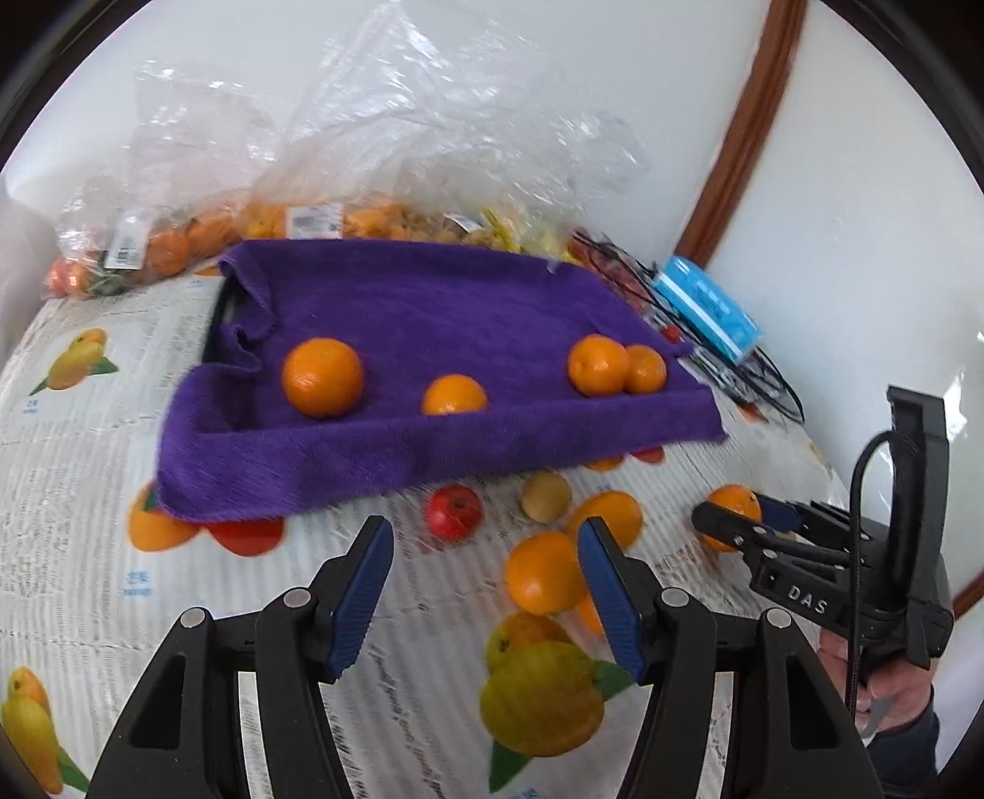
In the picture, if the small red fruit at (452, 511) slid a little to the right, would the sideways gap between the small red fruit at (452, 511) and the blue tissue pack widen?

No.

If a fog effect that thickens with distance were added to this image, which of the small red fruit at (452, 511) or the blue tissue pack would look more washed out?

The blue tissue pack.

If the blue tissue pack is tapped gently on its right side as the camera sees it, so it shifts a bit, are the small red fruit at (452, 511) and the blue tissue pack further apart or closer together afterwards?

Closer together.

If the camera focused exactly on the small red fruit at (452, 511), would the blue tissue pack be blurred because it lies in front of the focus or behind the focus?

Behind the focus.

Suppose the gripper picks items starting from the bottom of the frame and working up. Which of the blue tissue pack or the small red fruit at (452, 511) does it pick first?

The small red fruit.

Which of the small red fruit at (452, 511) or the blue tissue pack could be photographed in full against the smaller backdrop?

The small red fruit.

